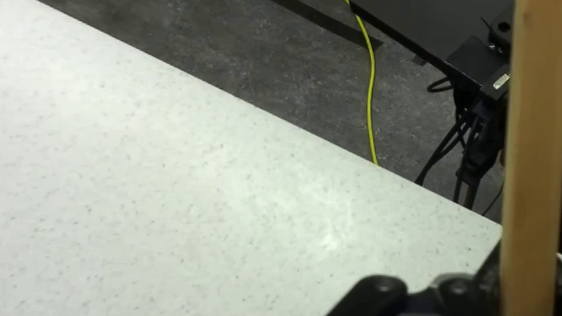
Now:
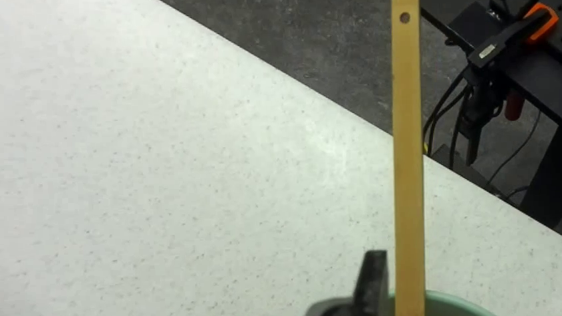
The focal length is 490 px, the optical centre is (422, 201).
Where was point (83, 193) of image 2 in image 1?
out of view
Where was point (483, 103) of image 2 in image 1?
[489, 144]
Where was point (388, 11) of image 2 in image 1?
[348, 71]
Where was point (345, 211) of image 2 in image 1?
[355, 276]
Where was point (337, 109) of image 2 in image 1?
[335, 150]
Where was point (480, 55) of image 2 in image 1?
[494, 86]
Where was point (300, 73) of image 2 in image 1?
hidden
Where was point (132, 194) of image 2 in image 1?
[64, 273]
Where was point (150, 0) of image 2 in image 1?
[94, 34]
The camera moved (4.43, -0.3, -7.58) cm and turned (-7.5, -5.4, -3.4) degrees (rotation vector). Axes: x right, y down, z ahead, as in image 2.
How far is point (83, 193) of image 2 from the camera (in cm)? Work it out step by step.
Match in image 1: out of view, so can't triangulate
Estimated depth ≈ 37.7 cm
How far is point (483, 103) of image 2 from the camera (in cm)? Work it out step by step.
Match in image 1: (489, 144)
Lens distortion: small
With the camera's turn undone = (489, 144) rotated by (7.5, 5.4, 3.4) degrees = (544, 82)
Shift in x = 544 − 483 = 61 px
Pixels from centre = 544 − 422 = 122 px
Depth = (focal length × move right − pixels from centre × move ahead) ÷ shift = (490 × 4.43 − 122 × (-7.58)) ÷ 61 = (2170.7 − (-924.76)) ÷ 61 = 3095.46 ÷ 61 = 50.7 cm
